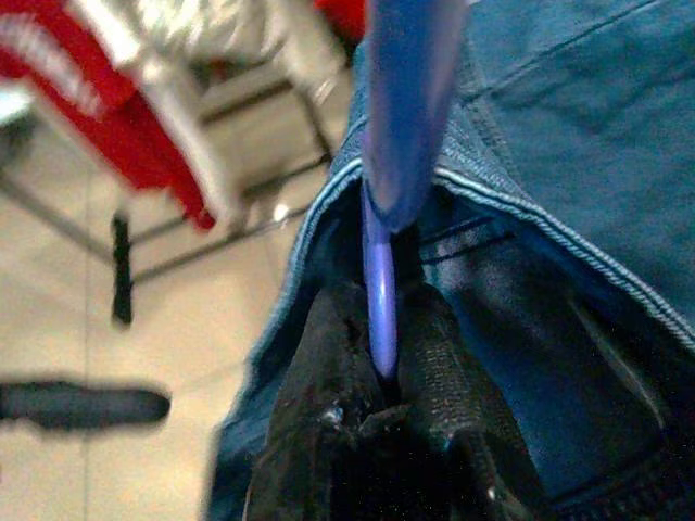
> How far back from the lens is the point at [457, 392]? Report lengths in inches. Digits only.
2.3
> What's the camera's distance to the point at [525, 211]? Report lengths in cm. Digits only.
8.0
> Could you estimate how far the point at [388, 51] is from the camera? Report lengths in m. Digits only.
0.062
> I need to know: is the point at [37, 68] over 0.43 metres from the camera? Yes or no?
yes
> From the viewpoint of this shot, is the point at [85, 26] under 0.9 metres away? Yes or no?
yes
